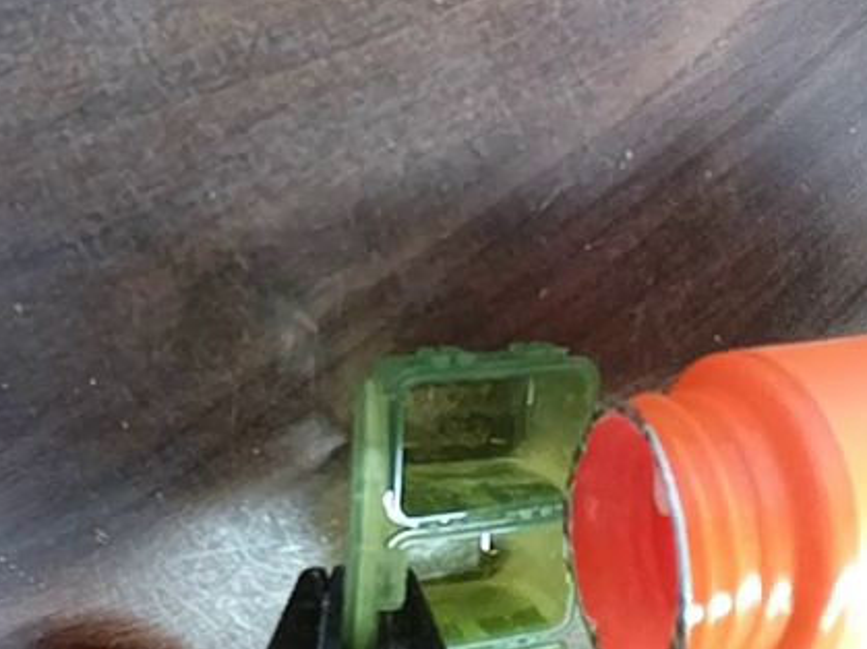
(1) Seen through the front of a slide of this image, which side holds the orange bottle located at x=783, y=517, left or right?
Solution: Right.
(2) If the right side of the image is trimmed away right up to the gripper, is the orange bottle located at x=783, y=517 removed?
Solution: Yes.
